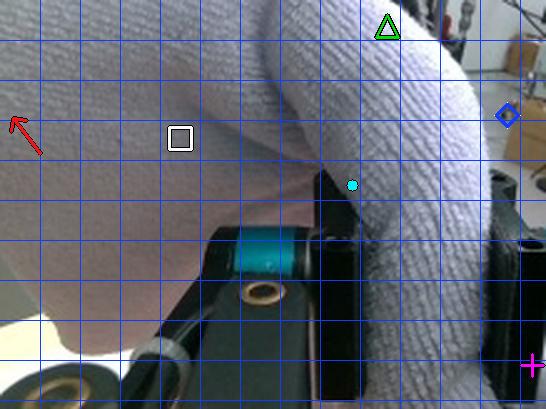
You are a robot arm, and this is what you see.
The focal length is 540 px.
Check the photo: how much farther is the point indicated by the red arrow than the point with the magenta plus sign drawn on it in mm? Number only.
24
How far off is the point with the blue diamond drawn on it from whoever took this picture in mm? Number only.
3854
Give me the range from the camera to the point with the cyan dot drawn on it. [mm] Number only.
83
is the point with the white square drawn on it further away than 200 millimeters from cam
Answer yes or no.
no
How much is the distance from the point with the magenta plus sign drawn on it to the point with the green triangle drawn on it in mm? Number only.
56
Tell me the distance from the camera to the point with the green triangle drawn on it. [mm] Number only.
82
